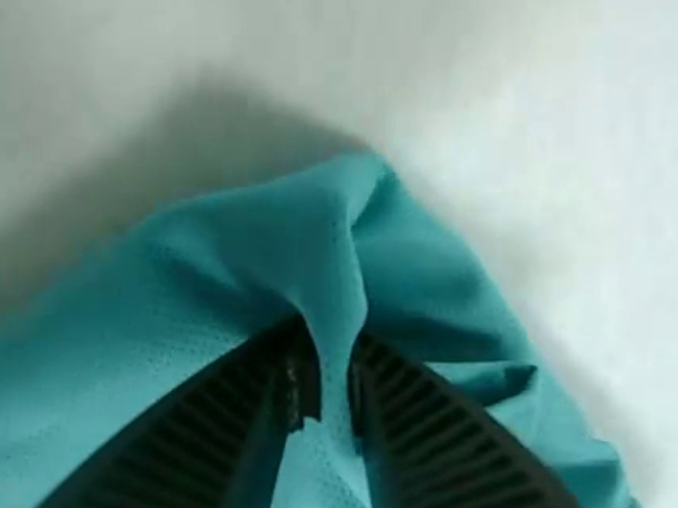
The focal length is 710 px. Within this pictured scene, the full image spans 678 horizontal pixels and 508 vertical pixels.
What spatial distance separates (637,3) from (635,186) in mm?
38

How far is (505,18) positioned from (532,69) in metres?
0.012

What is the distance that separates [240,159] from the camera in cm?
14.9

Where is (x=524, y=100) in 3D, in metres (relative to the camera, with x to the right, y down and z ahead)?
(0.038, -0.032, 0.146)

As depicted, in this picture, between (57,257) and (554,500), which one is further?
(57,257)

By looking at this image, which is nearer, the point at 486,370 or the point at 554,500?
the point at 554,500

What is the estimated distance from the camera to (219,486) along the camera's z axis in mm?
92

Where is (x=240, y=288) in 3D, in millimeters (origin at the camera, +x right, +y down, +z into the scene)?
(-19, 7, 141)

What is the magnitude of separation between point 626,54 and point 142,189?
10.3cm

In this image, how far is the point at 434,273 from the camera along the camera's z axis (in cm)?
14.6

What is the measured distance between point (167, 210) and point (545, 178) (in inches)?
3.12

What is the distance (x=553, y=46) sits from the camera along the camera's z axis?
14.2 cm

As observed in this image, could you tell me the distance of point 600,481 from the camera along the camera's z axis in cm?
16.9

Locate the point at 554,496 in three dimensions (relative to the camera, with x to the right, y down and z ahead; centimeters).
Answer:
(2.6, 3.0, 8.8)

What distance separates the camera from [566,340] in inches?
6.64

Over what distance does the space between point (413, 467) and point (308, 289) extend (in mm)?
46

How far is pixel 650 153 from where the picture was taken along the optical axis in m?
0.152

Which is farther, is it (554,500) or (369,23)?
(369,23)

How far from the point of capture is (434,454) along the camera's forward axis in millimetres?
96

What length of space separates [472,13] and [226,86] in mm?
51

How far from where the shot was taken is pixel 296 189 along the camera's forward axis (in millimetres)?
134
